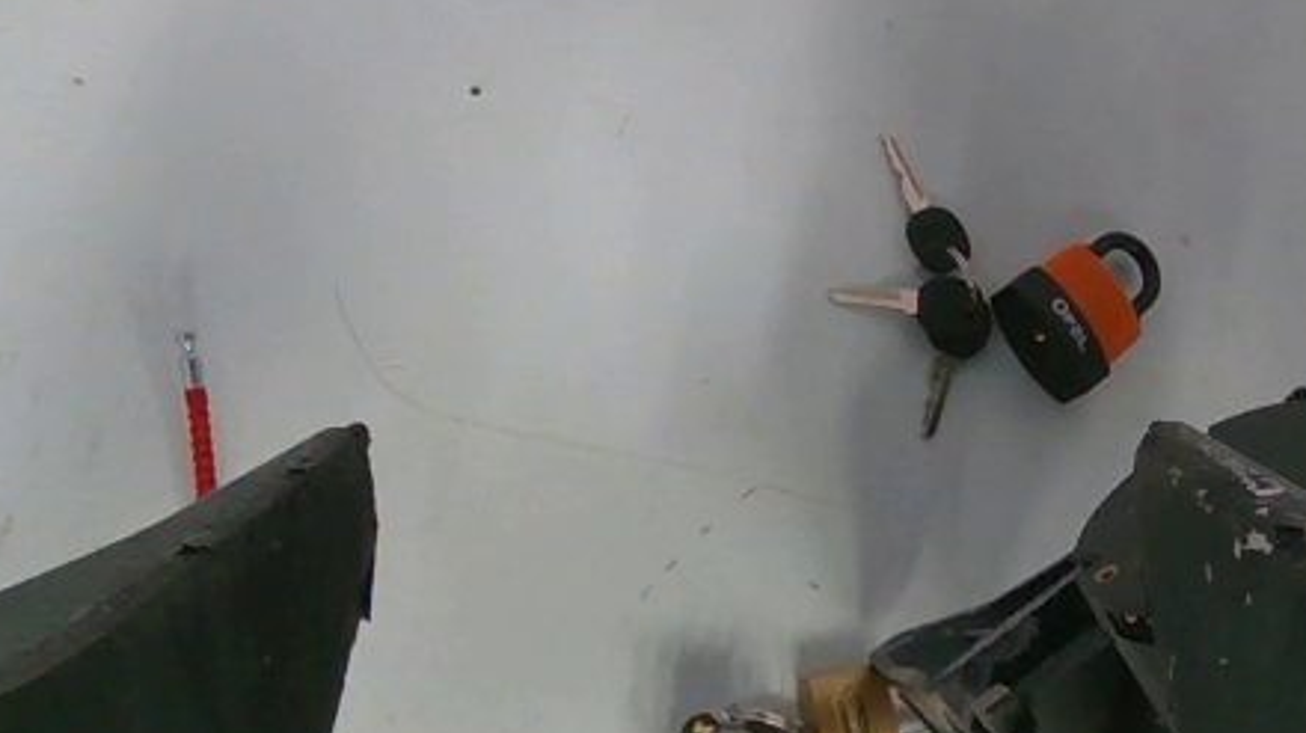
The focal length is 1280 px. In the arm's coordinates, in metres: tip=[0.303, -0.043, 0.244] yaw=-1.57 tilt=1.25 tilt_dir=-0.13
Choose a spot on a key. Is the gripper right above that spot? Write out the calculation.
Key: at (936, 232)
Where the gripper would land: (450, 646)
Error right in the picture ≈ 0.154 m
Error up in the picture ≈ 0.145 m
Picture right, in the arm's axes = (cos(yaw), sin(yaw)) = (cos(-1.57), sin(-1.57)) = (0.001, -1.000)
Picture up, in the arm's axes = (-sin(yaw), cos(yaw)) = (1.000, 0.001)
Move = error right * picture right + error up * picture up = 0.154 * (0.001, -1.000) + 0.145 * (1.000, 0.001) = (0.145, -0.154) m
New position = tip + move = (0.303, -0.043) + (0.145, -0.154) = (0.448, -0.197) m
Length of the move = sqrt(0.145^2 + (-0.154)^2) = 0.212 m
Lined up (within 0.02 m)? 0.212 >= 0.02, so no
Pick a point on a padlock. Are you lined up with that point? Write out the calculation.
Padlock: at (1067, 313)
Where the gripper would land: (450, 646)
Error right in the picture ≈ 0.194 m
Error up in the picture ≈ 0.115 m
Picture right, in the arm's axes = (cos(yaw), sin(yaw)) = (cos(-1.57), sin(-1.57)) = (0.001, -1.000)
Picture up, in the arm's axes = (-sin(yaw), cos(yaw)) = (1.000, 0.001)
Move = error right * picture right + error up * picture up = 0.194 * (0.001, -1.000) + 0.115 * (1.000, 0.001) = (0.115, -0.194) m
New position = tip + move = (0.303, -0.043) + (0.115, -0.194) = (0.418, -0.237) m
Length of the move = sqrt(0.115^2 + (-0.194)^2) = 0.226 m
Lined up (within 0.02 m)? 0.226 >= 0.02, so no
